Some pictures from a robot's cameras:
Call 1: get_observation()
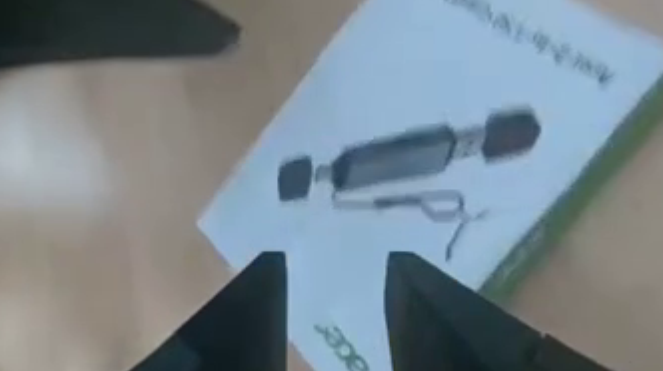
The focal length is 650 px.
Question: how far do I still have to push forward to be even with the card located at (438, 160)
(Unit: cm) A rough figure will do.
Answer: 6

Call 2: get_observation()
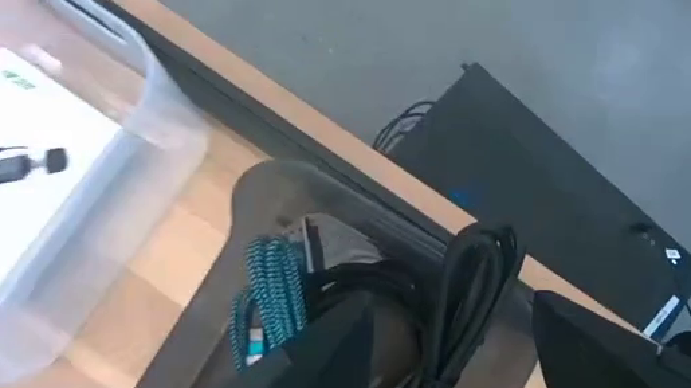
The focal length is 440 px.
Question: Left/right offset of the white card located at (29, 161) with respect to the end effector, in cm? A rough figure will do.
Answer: 20 to the left

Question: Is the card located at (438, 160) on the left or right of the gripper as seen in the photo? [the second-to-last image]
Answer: right

